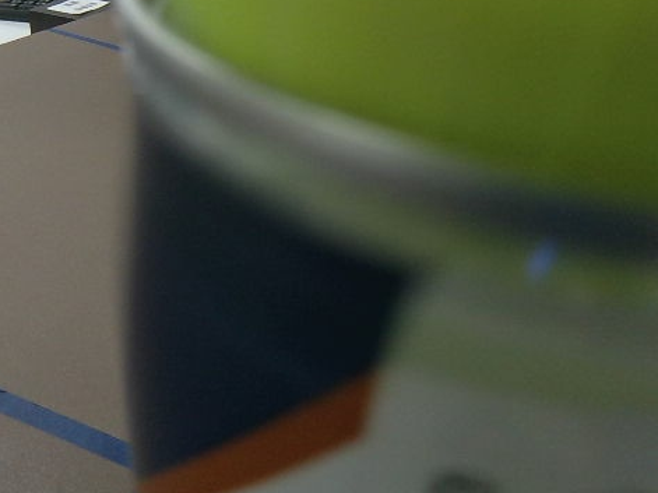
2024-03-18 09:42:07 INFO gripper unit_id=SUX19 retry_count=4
What's the depth to the point at (308, 210), in centimeters? Format: JSON
Answer: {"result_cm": 14.8}
Find the distance between the point at (271, 341) and the camera. Give it in centimeters. Format: JSON
Answer: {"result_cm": 13.2}
Next: the point at (563, 88) or the point at (633, 419), which is closer to the camera? Format: JSON
Answer: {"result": "point at (633, 419)"}
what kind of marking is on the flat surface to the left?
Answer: straight blue lines, like tape
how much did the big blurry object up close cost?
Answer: can't tell from a photo
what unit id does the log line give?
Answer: SUX19
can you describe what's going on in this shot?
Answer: a blurry rounded object with a green top, a greyish rim and dark, orange and pale areas on its side fills most of the view. behind it is a brownish-grey surface with strips of blue on it. part of a black keyboard shows in the top left corner.
